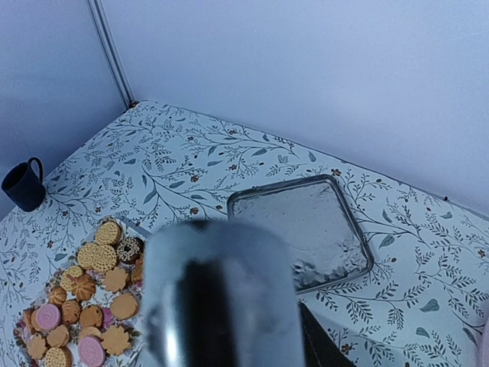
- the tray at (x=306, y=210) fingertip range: 314 mm
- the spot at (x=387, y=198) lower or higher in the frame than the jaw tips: higher
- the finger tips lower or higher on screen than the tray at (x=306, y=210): lower
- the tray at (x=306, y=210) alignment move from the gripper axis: right by 94 mm and down by 120 mm
